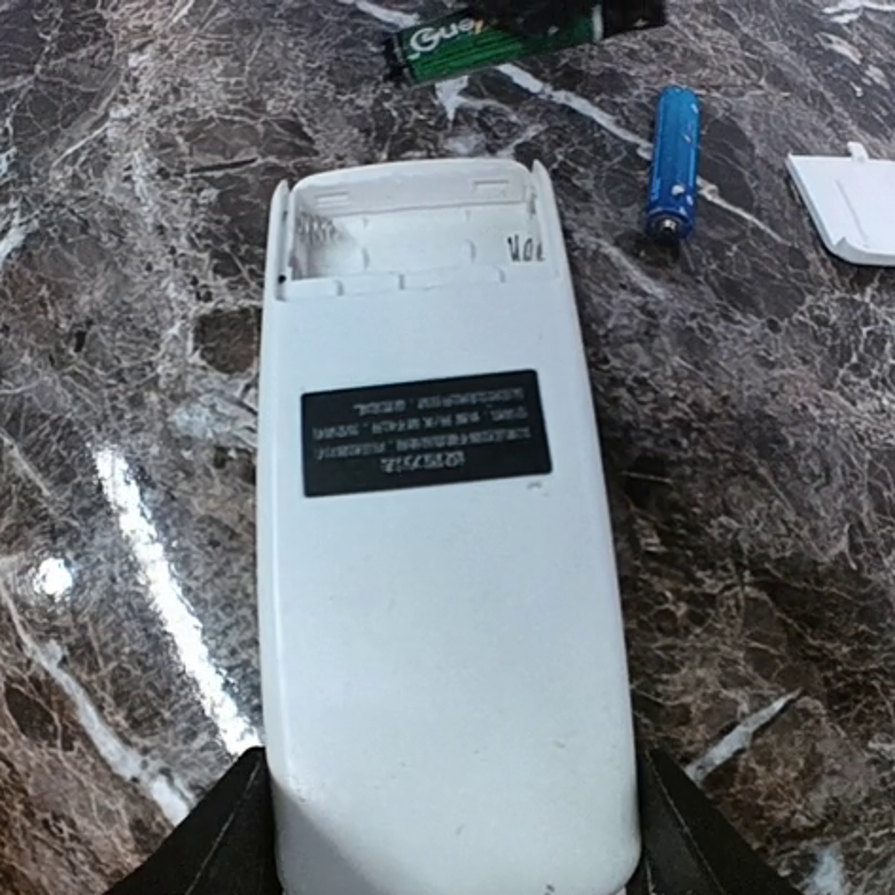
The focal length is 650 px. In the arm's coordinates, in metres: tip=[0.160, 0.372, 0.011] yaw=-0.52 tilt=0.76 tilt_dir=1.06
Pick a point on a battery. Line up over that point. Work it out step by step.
Battery: at (676, 123)
Where the gripper would land: (458, 785)
Gap right in the image ≈ 0.051 m
Gap up in the image ≈ 0.131 m
Image right, in the arm's axes = (cos(yaw), sin(yaw)) = (cos(-0.52), sin(-0.52)) = (0.868, -0.497)
Image up, in the arm's axes = (-sin(yaw), cos(yaw)) = (0.497, 0.868)
Move = gap right × image right + gap up × image up = 0.051 × (0.868, -0.497) + 0.131 × (0.497, 0.868) = (0.109, 0.088) m
Target = tip + move = (0.160, 0.372) + (0.109, 0.088) = (0.269, 0.460) m
Length of the move = √(0.109² + 0.088²) = 0.140 m
Lined up to begin with (within 0.02 m)? 0.140 ≥ 0.02, so no
